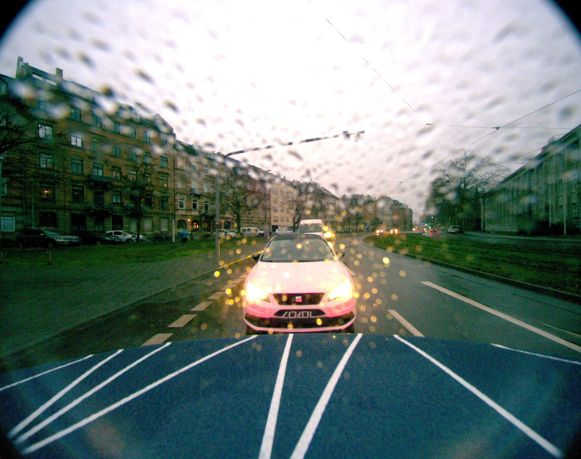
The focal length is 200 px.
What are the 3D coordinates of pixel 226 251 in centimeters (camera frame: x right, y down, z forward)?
(-484, 149, 1509)

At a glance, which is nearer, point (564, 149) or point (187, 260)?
point (187, 260)

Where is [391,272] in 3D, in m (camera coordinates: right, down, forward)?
(3.70, 1.49, 7.57)

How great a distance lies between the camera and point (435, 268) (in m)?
7.93

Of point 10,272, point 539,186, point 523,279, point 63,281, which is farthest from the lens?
point 539,186

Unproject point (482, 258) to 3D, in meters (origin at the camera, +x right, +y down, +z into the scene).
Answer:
(9.08, 1.29, 9.73)

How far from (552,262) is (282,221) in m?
56.0

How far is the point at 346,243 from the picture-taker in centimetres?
2193

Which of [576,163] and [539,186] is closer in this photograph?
[576,163]

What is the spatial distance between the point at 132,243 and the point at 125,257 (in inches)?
348

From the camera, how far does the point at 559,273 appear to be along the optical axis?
6452 millimetres

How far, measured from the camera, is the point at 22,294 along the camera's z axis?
17.1ft

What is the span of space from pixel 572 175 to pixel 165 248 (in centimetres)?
4675

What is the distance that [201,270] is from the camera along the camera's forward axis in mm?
8683

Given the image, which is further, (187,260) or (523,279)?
(187,260)

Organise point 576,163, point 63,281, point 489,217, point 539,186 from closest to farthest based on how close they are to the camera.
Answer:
point 63,281 < point 576,163 < point 539,186 < point 489,217

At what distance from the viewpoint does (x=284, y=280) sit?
3.22 meters

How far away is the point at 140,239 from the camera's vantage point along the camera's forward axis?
1956 cm

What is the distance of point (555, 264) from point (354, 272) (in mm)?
7695

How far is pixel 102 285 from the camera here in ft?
20.0

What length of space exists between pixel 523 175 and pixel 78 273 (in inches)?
2452

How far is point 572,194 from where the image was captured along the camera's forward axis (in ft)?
82.8

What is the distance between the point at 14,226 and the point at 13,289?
28.3 m
